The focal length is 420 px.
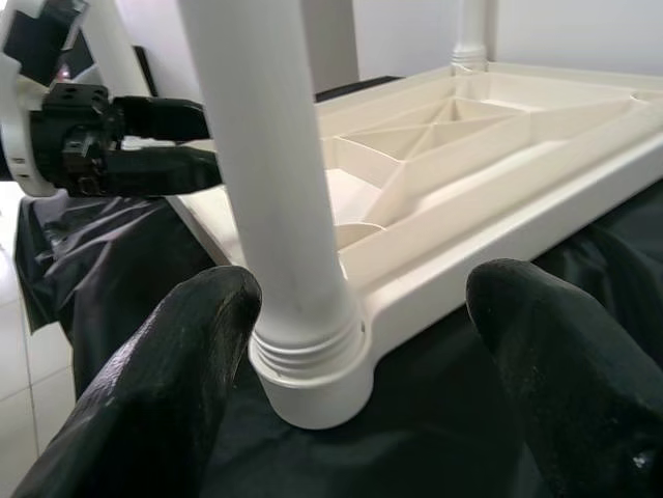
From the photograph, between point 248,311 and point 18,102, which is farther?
point 18,102

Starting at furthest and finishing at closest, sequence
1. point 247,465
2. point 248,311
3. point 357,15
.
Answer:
point 357,15 > point 247,465 > point 248,311

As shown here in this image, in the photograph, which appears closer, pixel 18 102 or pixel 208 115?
pixel 208 115

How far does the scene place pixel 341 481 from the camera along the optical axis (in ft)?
0.559

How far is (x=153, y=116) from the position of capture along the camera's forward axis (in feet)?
0.947

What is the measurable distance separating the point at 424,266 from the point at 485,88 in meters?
0.406

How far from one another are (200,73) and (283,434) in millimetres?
157

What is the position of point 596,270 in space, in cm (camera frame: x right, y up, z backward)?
(15.0, -1.5, -23.8)

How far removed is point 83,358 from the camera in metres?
0.280

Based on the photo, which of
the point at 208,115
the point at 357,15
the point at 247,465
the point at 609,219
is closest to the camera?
the point at 208,115

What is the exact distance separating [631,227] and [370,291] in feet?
0.612

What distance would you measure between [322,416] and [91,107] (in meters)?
0.201

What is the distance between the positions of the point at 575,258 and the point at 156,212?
382mm

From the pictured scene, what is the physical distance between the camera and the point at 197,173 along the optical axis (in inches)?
8.98

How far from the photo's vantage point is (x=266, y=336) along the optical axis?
0.536ft

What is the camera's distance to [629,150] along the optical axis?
266 millimetres

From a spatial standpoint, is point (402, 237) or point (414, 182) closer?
point (402, 237)

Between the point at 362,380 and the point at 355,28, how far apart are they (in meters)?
0.796

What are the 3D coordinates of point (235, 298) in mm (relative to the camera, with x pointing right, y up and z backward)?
(-19, -11, -85)

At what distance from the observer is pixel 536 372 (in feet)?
0.241

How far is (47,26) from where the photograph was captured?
0.752ft

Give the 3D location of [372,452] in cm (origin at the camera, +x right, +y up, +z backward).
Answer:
(1.7, -8.8, -17.6)

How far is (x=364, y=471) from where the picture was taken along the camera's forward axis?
0.560 feet
